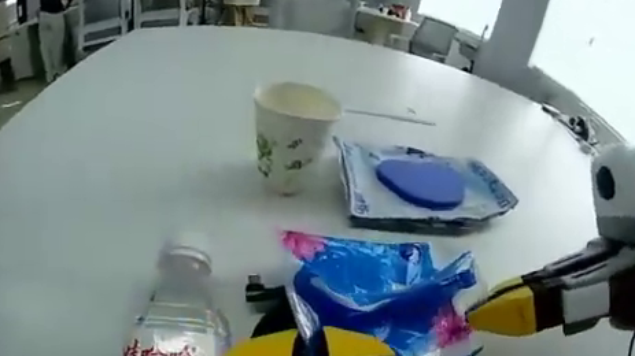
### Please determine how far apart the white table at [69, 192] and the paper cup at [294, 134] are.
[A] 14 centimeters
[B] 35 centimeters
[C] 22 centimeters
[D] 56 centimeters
C

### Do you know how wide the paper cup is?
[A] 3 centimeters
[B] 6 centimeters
B

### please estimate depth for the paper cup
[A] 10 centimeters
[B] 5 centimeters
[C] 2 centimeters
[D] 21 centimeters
D

